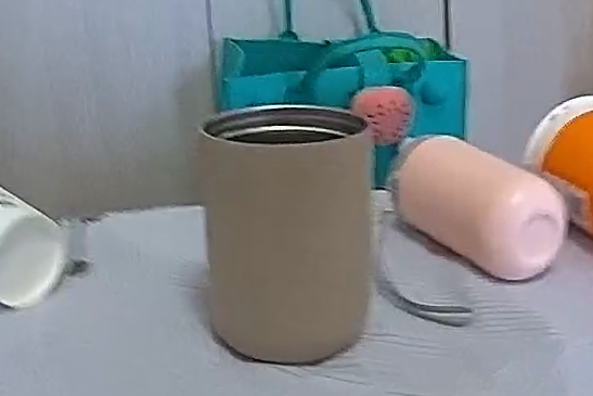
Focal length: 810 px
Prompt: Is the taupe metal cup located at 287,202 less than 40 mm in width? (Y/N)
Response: N.

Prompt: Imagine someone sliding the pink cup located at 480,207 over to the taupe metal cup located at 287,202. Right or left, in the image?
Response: Left.

